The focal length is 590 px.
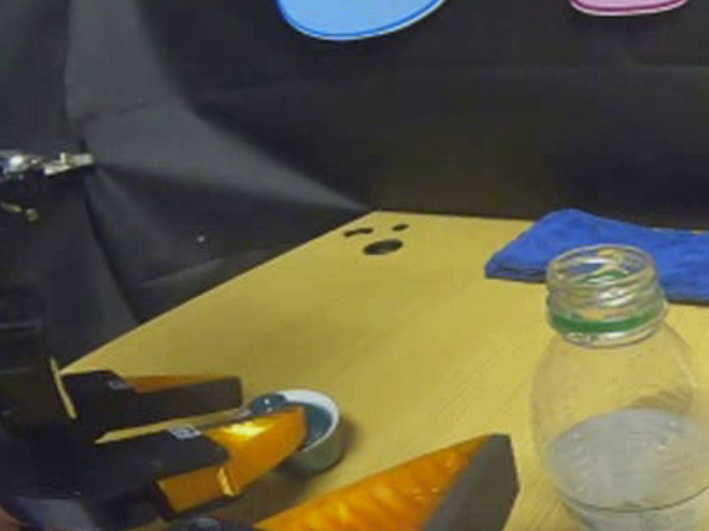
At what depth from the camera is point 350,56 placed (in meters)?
0.724

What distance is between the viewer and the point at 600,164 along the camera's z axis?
595 millimetres

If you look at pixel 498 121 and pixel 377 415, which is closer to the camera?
pixel 377 415

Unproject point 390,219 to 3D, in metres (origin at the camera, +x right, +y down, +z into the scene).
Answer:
(0.056, -0.080, 0.900)

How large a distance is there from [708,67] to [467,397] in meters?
0.426

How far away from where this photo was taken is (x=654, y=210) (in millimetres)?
587

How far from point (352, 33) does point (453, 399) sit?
0.520 m

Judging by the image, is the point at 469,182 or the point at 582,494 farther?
the point at 469,182

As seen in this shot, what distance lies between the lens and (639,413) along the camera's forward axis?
5.89 inches

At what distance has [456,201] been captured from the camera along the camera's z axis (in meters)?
0.766

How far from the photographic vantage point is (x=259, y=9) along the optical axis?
786mm

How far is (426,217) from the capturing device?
869 millimetres

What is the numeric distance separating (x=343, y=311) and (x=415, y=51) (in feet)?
1.157

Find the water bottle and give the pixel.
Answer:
(629, 438)

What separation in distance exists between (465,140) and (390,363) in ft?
1.094

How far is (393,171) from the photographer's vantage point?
79.5 cm

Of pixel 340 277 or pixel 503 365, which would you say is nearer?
pixel 503 365

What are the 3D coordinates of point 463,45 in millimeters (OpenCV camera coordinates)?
(107, -284, 612)
